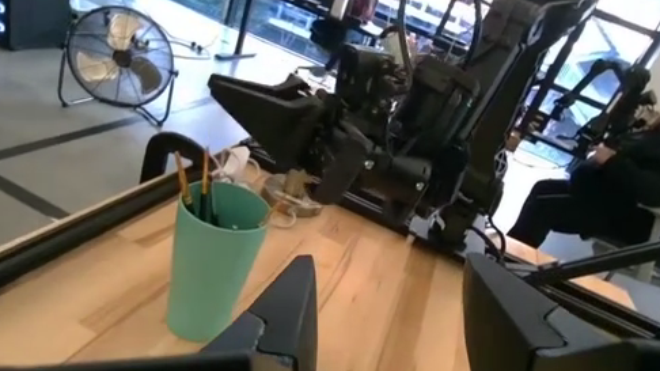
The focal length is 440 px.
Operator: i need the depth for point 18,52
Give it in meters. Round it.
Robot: 3.09 meters.
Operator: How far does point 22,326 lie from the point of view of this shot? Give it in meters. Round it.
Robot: 0.35 meters.
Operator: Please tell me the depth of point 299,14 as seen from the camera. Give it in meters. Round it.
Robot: 4.29 meters.
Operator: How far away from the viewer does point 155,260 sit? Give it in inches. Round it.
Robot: 19 inches.
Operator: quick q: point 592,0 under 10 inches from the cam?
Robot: No.
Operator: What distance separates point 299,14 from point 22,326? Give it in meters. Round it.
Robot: 4.31 meters.
